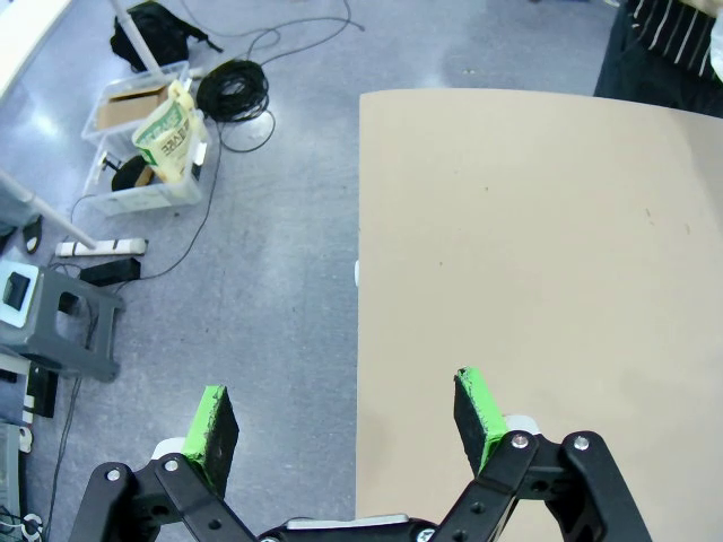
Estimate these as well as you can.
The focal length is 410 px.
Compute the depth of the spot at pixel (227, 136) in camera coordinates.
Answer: In this image, the depth of the spot at pixel (227, 136) is roughly 1.70 meters.
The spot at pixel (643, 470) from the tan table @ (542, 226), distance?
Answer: Going straight from the spot at pixel (643, 470) to the tan table @ (542, 226) covers 0.26 meters.
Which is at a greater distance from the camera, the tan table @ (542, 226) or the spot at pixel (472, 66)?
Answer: Measured from the camera, the farther of the tan table @ (542, 226) and the spot at pixel (472, 66) is the spot at pixel (472, 66).
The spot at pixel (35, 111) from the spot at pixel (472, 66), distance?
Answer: A string stretched from the spot at pixel (35, 111) to the spot at pixel (472, 66) would measure 2.94 meters.
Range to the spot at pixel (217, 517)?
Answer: The scene depth at the spot at pixel (217, 517) is 0.07 meters.
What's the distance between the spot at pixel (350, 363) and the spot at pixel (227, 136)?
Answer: Between the spot at pixel (350, 363) and the spot at pixel (227, 136), the distance is 1.14 meters.
